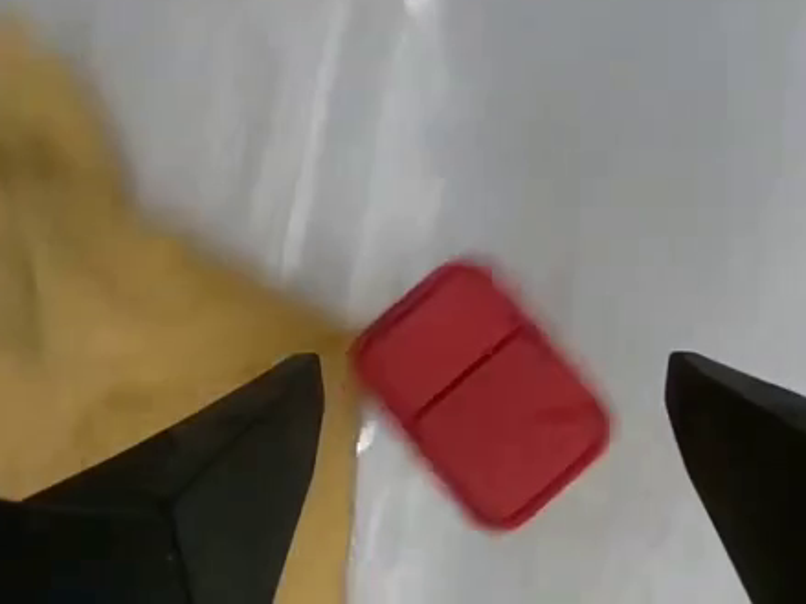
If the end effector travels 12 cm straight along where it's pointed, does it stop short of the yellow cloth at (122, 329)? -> No.
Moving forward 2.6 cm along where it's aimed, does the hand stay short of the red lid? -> Yes.
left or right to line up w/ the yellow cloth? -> Left.
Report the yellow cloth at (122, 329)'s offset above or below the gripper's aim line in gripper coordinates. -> 3.2 cm down.
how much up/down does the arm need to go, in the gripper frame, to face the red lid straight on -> 3.0 cm down.
